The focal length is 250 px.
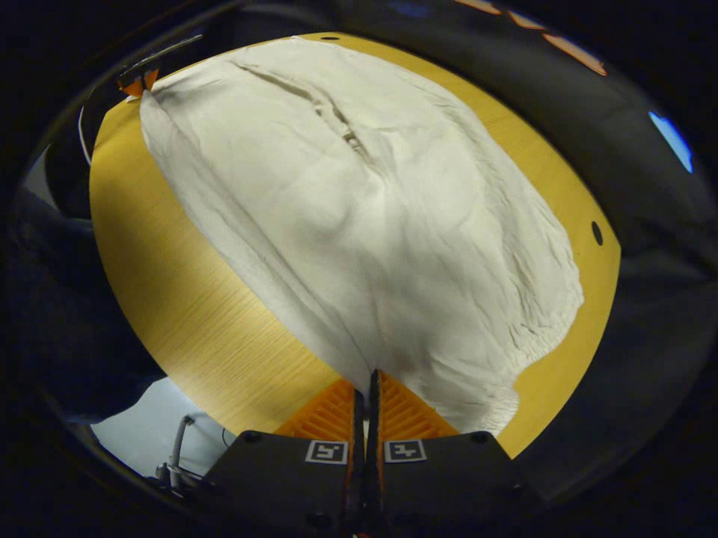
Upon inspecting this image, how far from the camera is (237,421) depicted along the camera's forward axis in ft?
0.42

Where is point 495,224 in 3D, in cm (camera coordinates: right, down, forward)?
(12.6, -4.8, 19.2)

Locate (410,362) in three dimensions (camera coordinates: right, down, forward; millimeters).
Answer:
(36, 75, 153)

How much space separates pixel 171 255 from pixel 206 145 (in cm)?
12.3

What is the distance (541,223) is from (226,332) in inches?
12.44

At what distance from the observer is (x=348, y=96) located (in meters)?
0.20

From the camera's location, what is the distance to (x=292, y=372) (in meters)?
0.15

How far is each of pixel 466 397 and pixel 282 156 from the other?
0.27 metres

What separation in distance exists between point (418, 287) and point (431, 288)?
1.1 cm

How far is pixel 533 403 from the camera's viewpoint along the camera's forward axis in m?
0.18

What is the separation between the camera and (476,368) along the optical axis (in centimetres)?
15.6

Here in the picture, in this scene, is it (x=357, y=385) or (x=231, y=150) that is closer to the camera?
(x=357, y=385)

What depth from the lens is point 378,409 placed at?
8.9cm

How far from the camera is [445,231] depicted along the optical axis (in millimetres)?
181

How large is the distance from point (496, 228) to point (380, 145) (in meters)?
0.14

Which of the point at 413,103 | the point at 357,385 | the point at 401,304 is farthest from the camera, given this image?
the point at 413,103

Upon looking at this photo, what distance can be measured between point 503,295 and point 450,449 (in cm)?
16.0

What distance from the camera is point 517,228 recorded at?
0.617 feet

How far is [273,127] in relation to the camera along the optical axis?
17.9 centimetres

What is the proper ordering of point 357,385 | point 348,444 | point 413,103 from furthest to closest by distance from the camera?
point 413,103
point 357,385
point 348,444

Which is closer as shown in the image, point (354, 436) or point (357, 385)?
point (354, 436)

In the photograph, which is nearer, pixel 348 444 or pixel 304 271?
pixel 348 444

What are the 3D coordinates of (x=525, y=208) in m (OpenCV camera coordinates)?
(0.172, -0.074, 0.197)
